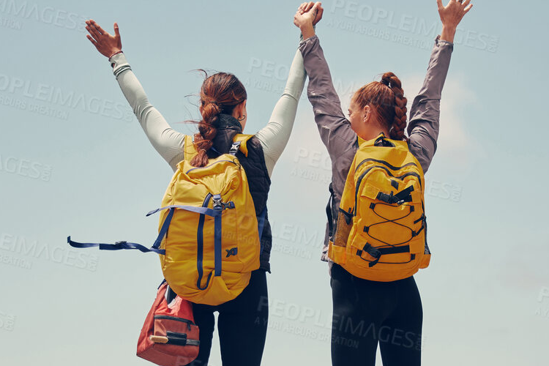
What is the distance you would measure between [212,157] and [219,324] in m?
1.59

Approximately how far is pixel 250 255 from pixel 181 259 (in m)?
0.63

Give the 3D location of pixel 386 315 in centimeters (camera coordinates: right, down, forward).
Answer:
(100, 118, 750)

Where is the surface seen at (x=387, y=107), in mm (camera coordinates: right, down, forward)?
(1037, -682, 7814)

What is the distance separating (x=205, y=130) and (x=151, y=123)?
2.16ft

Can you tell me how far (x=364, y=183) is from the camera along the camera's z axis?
24.2 feet

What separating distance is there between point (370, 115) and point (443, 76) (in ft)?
3.30

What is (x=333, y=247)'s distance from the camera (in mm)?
7561

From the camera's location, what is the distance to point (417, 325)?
769 centimetres

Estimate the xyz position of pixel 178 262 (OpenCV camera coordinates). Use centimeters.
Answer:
(-86, 72, 770)

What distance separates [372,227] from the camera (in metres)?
7.34

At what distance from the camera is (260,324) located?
7944mm

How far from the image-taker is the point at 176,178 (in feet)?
26.1

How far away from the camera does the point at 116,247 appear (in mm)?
7912

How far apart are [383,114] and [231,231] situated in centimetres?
175

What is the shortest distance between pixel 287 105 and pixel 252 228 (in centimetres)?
132

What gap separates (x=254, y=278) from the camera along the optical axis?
26.2ft

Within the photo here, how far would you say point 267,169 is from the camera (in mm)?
8107
